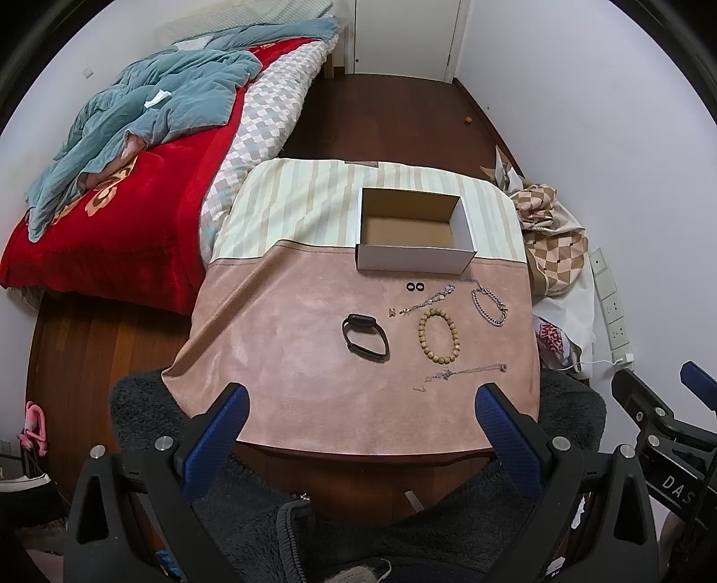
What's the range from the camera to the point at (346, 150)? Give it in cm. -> 124.5 cm from the camera.
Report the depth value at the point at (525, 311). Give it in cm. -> About 42.4 cm from the camera.
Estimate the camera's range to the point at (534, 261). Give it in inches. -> The camera is 28.4 in from the point at (534, 261).
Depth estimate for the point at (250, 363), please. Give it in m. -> Roughly 0.375 m.
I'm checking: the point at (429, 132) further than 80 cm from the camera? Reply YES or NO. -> YES
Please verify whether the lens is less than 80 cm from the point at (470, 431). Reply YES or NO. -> YES
